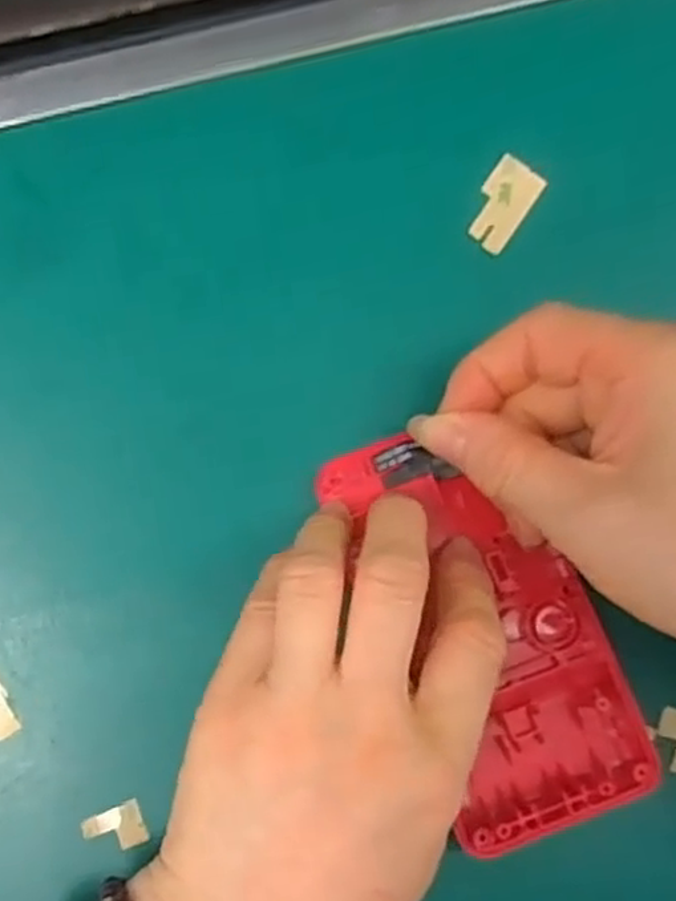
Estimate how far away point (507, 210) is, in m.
0.27
